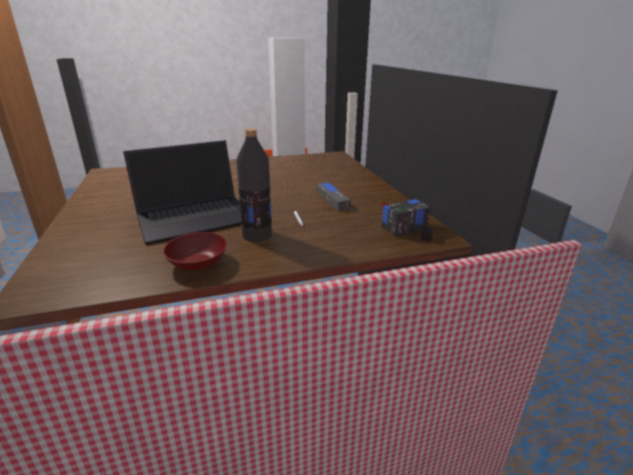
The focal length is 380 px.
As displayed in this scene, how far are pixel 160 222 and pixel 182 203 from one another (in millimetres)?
139

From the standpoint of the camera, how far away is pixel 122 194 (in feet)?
4.58

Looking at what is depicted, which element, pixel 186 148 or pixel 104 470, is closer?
pixel 104 470

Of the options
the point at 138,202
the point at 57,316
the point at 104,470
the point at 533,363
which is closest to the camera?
the point at 104,470

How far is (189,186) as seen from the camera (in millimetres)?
1283

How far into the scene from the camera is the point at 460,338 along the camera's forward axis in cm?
79.3

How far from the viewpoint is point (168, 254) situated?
0.97 meters

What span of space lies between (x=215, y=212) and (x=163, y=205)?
18.2 centimetres

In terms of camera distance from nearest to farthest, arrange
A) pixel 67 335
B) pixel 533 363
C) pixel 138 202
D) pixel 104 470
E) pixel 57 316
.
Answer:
1. pixel 67 335
2. pixel 104 470
3. pixel 57 316
4. pixel 533 363
5. pixel 138 202

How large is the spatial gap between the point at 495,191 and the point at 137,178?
111.7cm

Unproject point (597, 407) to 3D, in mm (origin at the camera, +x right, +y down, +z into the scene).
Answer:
(1133, 682, 1565)

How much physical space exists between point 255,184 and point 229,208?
0.941ft

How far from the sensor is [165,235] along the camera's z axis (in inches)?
43.04

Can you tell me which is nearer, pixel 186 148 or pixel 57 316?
pixel 57 316

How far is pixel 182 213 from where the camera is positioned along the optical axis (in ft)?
4.02

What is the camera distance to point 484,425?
980mm

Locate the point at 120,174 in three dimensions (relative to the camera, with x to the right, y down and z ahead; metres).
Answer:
(-0.827, -0.267, 1.594)

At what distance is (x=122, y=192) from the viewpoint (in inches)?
55.64

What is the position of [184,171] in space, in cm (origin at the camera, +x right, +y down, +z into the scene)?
(-44.2, -22.2, 126.7)

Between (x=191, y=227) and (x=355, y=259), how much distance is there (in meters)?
0.51

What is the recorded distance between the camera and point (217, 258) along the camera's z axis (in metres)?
0.94

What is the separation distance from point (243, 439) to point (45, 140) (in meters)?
1.76

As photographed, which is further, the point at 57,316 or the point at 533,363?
the point at 533,363
